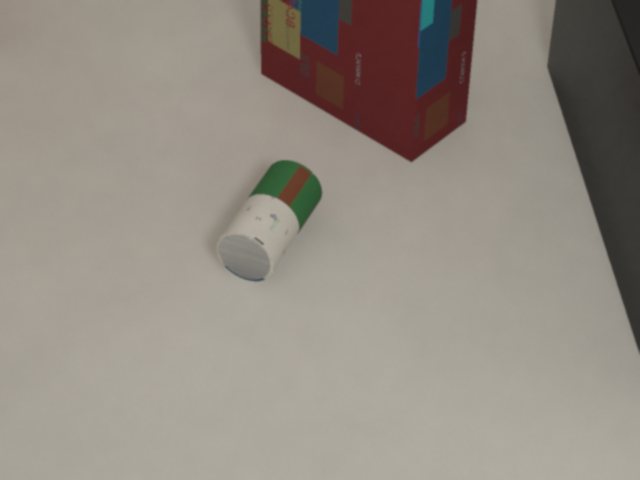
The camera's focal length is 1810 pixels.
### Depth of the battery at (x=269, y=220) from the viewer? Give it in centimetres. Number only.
73.8

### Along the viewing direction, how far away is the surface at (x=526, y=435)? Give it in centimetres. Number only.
69.0

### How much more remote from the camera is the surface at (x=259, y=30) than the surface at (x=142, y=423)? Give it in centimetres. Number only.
18.1

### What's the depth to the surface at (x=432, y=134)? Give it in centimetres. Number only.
80.5

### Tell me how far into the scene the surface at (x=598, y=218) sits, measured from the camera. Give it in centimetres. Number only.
77.3

